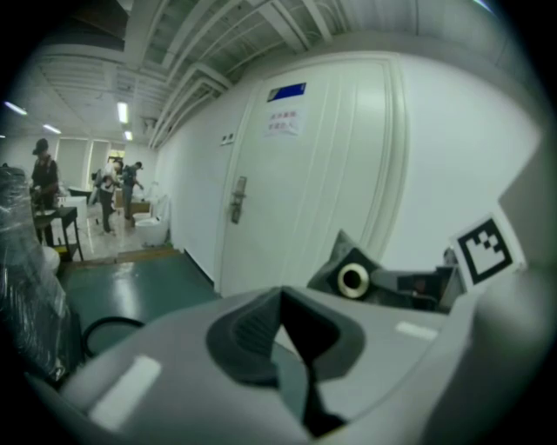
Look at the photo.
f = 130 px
The distance between the lens and pixel column 211, row 173 is 117 cm.
The direct distance between the notice at pixel column 283, row 122 and pixel column 315, row 138 works out to 26 cm.
The camera depth at the notice at pixel column 283, row 122 is 69 cm.
From the lens, the white door at pixel column 305, row 191 is about 64 cm away.
The distance between the lens and pixel column 345, row 193 is 54 cm.
The range from the camera to pixel column 238, row 175 is 90 cm.
The camera sees pixel column 315, row 138 at a depth of 59 cm.
